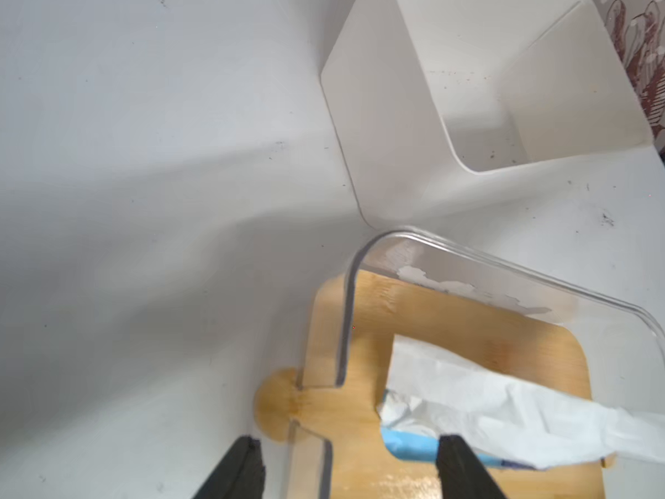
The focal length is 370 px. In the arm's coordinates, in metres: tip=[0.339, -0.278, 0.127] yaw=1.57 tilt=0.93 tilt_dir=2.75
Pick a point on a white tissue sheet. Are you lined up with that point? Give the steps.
White tissue sheet: pixel (520, 421)
Where the gripper would land if it went straight down: (296, 434)
Error right in the image ≈ 0.060 m
Error up in the image ≈ 0.005 m
Image right, in the arm's axes = (cos(yaw), sin(yaw)) = (cos(1.57), sin(1.57)) = (0.001, 1.000)
Image up, in the arm's axes = (-sin(yaw), cos(yaw)) = (-1.000, 0.001)
Move = error right × image right + error up × image up = 0.060 × (0.001, 1.000) + 0.005 × (-1.000, 0.001) = (-0.005, 0.060) m
Target = tip + move = (0.339, -0.278) + (-0.005, 0.060) = (0.334, -0.218) m
Length of the move = √((-0.005)² + 0.060²) = 0.060 m
Lined up (within 0.02 m)? 0.060 ≥ 0.02, so no
